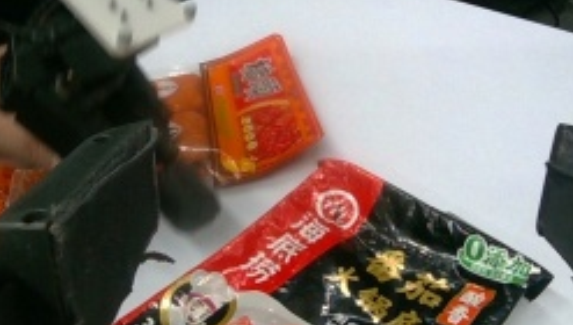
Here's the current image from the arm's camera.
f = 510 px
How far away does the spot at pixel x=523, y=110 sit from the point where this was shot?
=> 40 cm
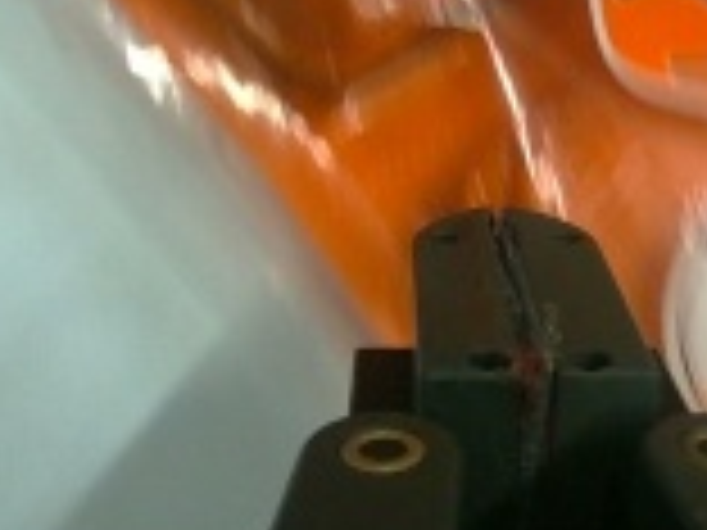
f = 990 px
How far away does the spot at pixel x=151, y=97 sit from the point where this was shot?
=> 14 cm
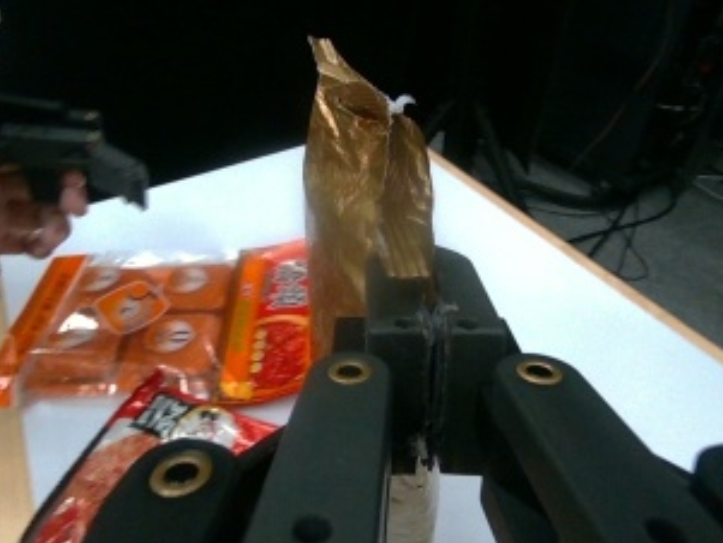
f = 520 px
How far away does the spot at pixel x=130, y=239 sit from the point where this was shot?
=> 55 cm
